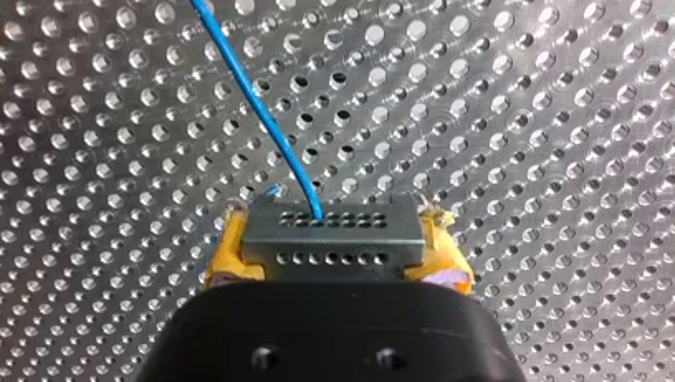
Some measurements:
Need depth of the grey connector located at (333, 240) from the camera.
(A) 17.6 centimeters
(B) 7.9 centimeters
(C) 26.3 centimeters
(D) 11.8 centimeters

(D)

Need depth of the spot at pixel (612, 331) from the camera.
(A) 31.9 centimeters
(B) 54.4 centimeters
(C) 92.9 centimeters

(A)

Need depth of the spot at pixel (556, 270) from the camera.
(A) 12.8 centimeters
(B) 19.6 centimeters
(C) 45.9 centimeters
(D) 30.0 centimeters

(D)

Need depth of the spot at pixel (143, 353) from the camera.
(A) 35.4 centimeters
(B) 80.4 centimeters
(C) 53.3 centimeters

(A)

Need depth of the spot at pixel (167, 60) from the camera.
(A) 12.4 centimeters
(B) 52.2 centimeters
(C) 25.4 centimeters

(C)

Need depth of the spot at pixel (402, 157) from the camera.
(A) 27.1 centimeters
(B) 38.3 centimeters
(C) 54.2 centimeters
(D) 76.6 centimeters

(A)

